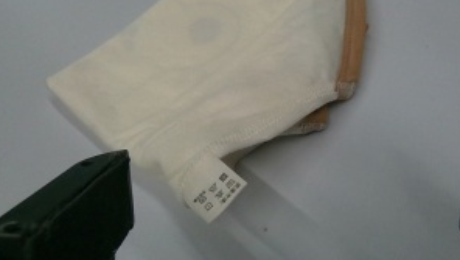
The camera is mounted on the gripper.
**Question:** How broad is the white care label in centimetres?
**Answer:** 1.9

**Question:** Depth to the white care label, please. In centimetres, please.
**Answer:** 12.1

